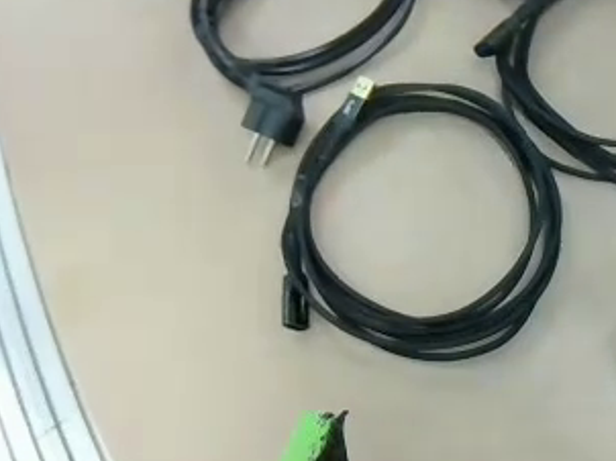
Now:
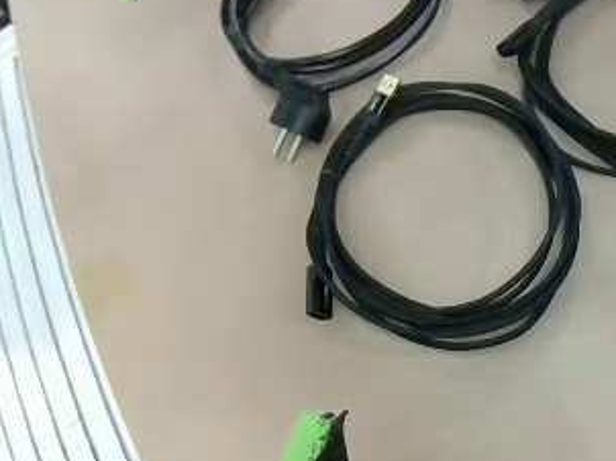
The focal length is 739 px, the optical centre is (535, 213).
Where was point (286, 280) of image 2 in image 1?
[260, 290]
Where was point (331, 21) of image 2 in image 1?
[304, 19]
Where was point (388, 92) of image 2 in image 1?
[363, 95]
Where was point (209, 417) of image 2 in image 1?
[186, 432]
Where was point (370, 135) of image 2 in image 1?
[345, 139]
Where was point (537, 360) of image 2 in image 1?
[519, 370]
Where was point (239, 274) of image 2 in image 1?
[213, 284]
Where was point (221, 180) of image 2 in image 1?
[193, 186]
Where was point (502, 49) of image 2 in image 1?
[480, 49]
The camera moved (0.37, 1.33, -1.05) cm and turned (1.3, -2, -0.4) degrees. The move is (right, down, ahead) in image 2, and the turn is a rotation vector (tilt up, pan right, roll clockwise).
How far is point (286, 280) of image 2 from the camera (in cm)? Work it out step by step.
Match in image 1: (260, 290)
Lens distortion: too large to triangulate
Depth by eye: about 43.2 cm
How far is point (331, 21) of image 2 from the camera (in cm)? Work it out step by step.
Match in image 1: (304, 19)
Lens distortion: too large to triangulate
Depth by eye: about 51.7 cm
